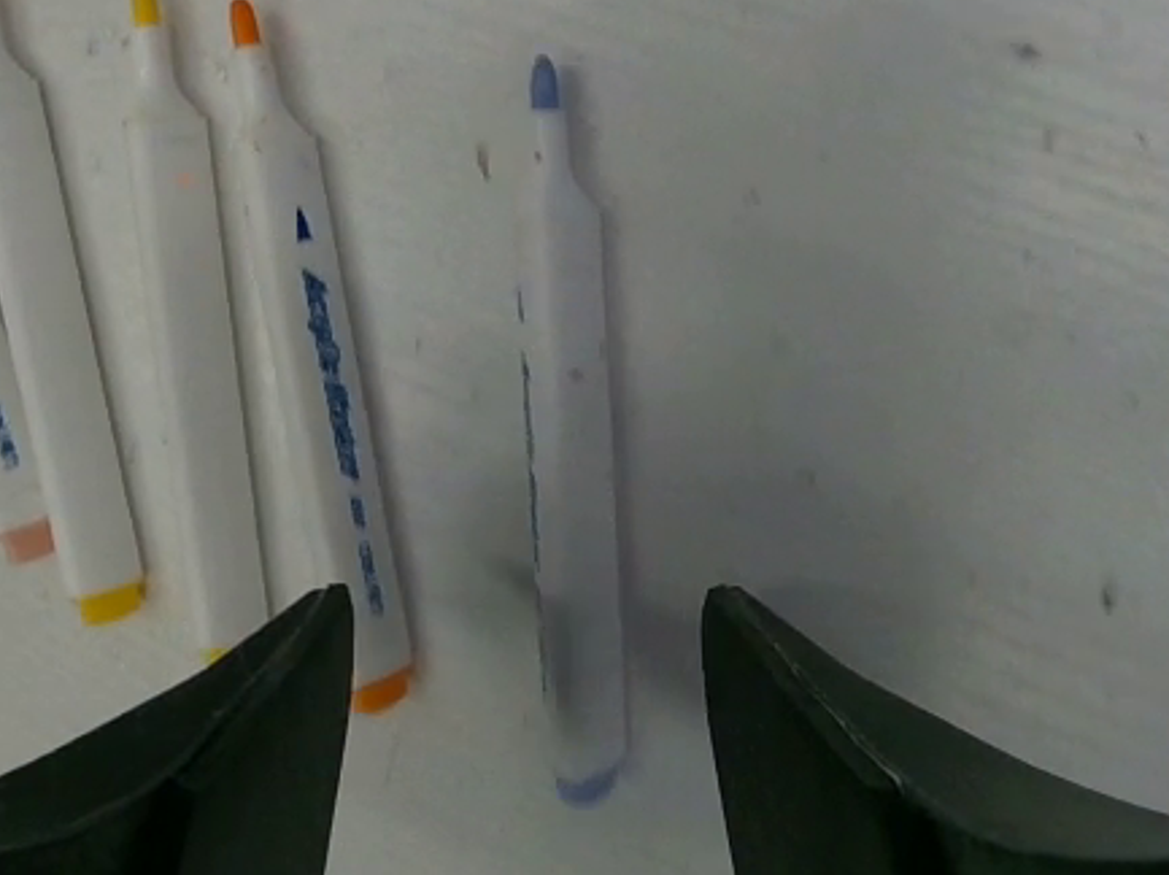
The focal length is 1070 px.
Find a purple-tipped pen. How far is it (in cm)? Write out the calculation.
Location: (565, 436)
Edge pixels: (548, 57), (592, 801)
Span in pixels = sqrt((592 - 548)**2 + (801 - 57)**2) = 745 px
Physical span ~ 11.5 cm
Depth = focal length * physical span / span in pixels = 1070 * 11.5 / 745 = 16.5 cm
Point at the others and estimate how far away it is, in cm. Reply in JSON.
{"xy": [4, 276], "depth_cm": 17.2}
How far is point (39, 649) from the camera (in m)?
0.202
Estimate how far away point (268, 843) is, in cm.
10.0
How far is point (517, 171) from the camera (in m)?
0.154
